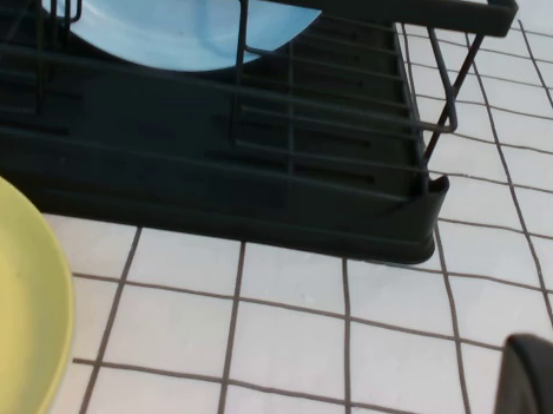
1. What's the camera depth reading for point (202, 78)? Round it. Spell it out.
sixteen inches
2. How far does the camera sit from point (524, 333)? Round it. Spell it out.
thirteen inches
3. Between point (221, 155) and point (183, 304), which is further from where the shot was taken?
point (221, 155)
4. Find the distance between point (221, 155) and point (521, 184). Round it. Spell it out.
seven inches
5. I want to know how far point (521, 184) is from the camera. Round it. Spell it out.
sixteen inches
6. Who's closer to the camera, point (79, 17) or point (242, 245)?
point (242, 245)
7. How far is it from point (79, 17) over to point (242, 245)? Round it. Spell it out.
seven inches
